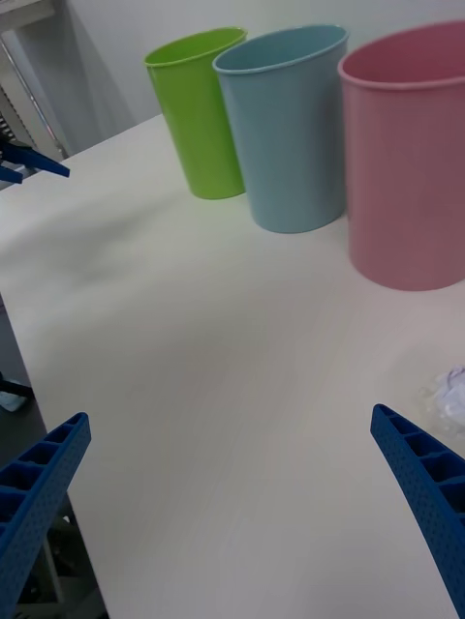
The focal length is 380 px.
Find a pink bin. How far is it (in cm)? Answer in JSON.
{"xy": [404, 112], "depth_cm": 29.9}
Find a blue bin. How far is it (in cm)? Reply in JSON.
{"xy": [285, 106], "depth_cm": 42.8}
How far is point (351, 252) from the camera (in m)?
0.479
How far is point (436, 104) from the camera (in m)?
0.285
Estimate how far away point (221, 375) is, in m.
0.414
